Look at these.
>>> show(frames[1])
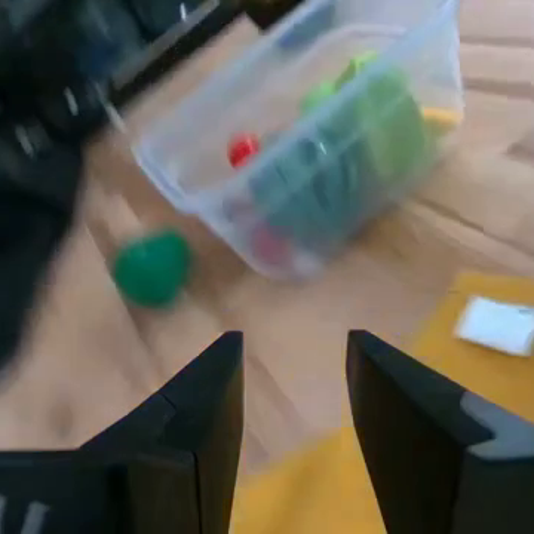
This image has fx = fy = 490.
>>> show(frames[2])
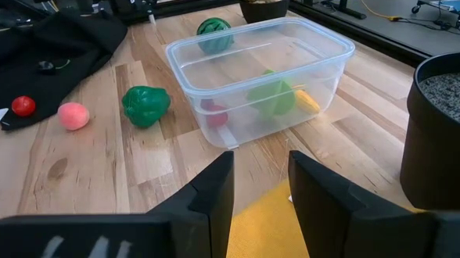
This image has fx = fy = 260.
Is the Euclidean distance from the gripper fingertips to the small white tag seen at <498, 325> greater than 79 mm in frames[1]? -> Yes
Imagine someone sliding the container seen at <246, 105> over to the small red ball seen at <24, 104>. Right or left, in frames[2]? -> left
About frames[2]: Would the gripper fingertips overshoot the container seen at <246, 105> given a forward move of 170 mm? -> Yes
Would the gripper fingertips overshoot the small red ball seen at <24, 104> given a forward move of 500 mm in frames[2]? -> Yes
